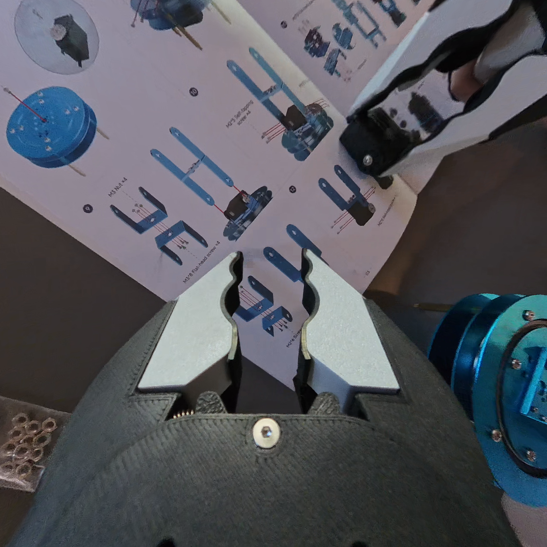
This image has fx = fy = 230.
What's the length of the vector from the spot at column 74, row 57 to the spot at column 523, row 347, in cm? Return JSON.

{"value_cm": 30.4}

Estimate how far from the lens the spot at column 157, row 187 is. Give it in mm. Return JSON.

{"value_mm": 143}

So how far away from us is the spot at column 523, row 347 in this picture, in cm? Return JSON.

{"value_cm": 13.2}

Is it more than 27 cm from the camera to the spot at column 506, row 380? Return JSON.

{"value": false}

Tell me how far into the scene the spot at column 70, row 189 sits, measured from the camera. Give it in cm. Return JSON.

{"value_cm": 13.3}

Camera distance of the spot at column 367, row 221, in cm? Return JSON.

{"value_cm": 18.5}

